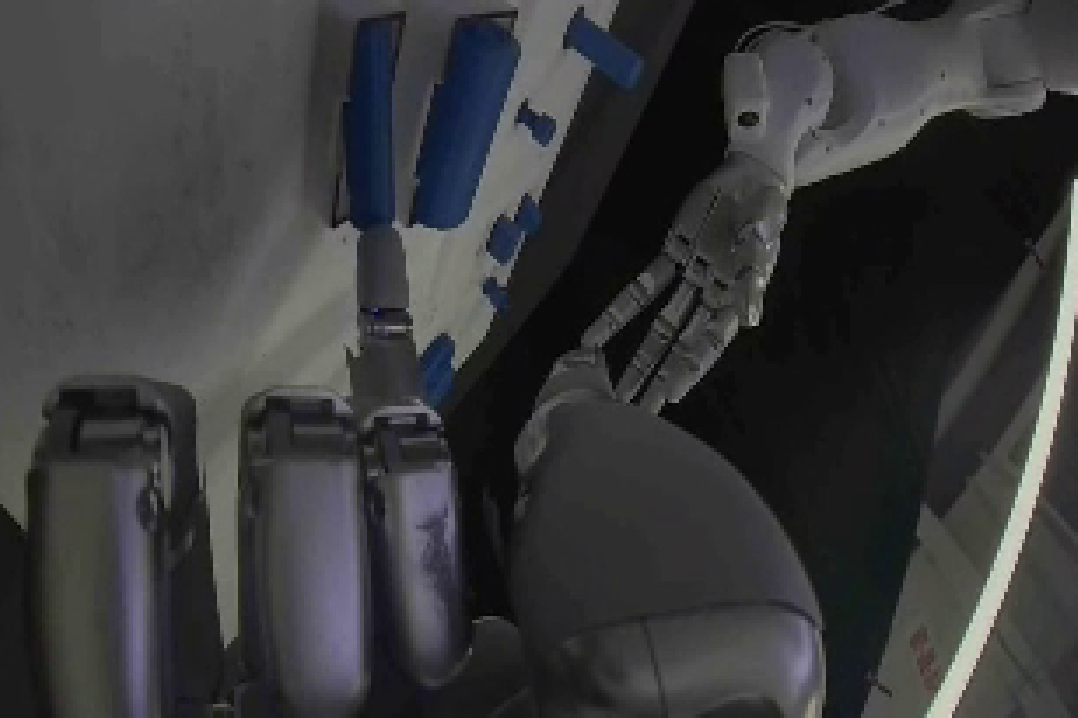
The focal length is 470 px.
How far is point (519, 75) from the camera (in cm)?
21.6
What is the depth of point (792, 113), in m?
0.334
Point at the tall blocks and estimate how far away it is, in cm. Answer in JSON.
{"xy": [470, 110], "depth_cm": 14.9}
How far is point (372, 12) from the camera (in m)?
0.124
